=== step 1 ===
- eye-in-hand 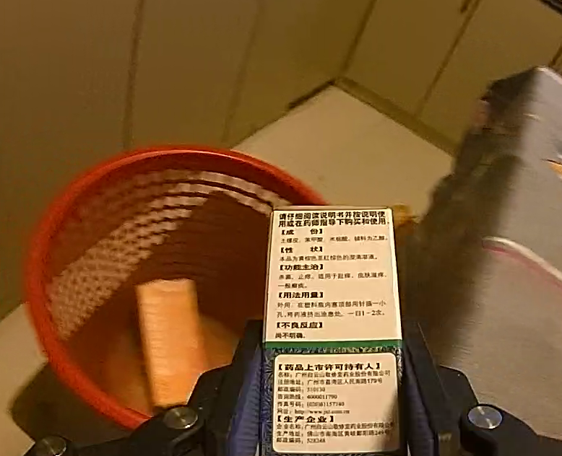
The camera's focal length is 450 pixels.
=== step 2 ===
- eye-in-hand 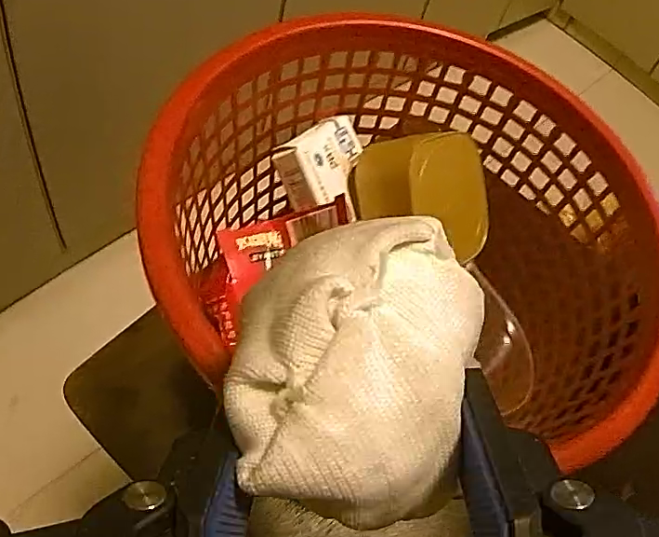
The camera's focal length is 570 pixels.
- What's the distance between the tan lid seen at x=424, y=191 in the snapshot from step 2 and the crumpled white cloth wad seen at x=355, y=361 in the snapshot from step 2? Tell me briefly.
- approx 6.5 in
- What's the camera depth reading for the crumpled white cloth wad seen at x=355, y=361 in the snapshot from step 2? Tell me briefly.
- About 3.6 in.
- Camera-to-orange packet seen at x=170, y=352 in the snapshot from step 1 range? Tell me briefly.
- Roughly 13.8 in from the viewpoint.
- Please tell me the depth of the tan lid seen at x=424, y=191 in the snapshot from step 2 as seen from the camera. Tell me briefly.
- 9.7 in or so.
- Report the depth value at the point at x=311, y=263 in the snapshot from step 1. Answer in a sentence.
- I'd estimate 4.6 in.
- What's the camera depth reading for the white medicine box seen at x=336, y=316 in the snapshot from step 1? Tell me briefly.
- Somewhere near 4.2 in.
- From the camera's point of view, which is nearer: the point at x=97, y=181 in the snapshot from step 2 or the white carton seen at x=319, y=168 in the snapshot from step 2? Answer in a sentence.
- The white carton seen at x=319, y=168 in the snapshot from step 2 is closer.
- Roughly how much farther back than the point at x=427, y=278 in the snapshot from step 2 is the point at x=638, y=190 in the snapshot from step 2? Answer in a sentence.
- My estimate is 4.5 in.
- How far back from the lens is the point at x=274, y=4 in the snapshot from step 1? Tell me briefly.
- 39.7 in or so.
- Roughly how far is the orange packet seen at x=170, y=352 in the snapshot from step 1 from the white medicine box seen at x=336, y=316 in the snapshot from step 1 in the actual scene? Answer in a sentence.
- My estimate is 10.9 in.
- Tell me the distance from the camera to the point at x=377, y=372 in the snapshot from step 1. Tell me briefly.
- About 3.9 in from the camera.
